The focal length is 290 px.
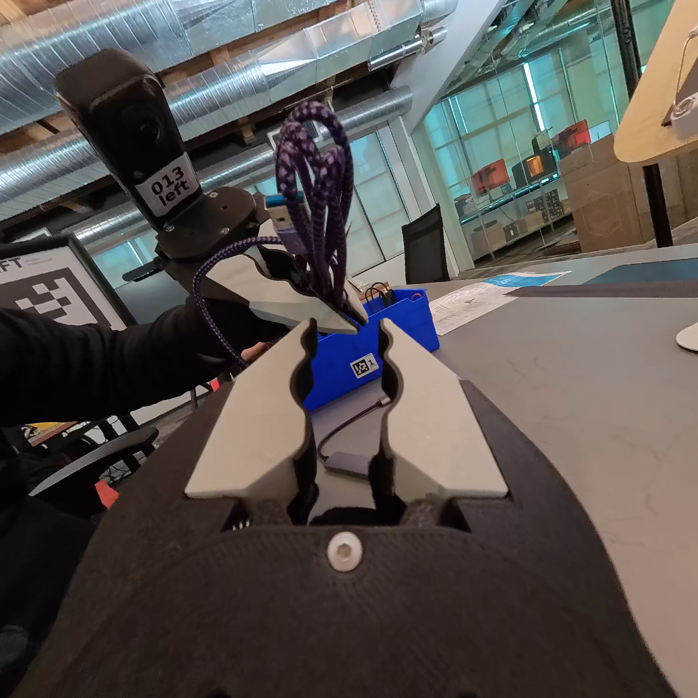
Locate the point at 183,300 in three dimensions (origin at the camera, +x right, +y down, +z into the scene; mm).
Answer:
(-1996, -586, 3538)

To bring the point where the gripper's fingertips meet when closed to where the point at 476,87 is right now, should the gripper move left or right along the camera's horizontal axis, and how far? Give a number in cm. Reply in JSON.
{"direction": "right", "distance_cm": 211.6}

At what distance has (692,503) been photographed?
148 mm

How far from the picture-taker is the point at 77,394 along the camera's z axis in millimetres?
364

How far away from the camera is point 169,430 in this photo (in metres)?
3.775

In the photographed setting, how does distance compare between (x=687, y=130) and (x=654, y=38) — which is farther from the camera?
(x=654, y=38)

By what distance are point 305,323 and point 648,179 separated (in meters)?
1.927

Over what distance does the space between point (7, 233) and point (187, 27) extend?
3.610 meters

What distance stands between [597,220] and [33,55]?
4432 mm

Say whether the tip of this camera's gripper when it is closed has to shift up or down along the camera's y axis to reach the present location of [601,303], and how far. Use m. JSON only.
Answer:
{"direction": "up", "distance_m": 0.045}

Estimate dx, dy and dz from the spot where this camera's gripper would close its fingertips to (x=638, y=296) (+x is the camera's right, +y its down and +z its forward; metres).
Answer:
(0.358, -0.051, 0.210)

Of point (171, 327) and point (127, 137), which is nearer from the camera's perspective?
point (127, 137)

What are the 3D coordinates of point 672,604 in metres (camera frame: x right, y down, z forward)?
(0.133, 0.105, 0.120)

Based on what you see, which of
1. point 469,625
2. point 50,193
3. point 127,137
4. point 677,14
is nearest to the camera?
point 469,625

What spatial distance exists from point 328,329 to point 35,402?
39.2 cm

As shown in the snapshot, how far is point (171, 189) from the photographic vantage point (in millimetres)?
194

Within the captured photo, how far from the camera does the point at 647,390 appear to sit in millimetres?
225

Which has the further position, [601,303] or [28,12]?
[28,12]

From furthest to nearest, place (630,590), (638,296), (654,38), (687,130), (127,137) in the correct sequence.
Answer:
(654,38) > (638,296) > (687,130) > (127,137) > (630,590)

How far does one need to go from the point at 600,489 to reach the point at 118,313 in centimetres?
91.5

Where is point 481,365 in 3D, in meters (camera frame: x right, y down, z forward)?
(0.170, 0.022, 0.376)

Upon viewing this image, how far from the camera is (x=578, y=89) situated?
4692 mm

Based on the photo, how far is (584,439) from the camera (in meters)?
0.210

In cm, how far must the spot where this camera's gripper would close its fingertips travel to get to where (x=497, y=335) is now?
36.7

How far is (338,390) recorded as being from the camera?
487mm

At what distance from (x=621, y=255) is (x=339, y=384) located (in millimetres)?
547

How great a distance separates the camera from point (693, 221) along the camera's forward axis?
2.513 metres
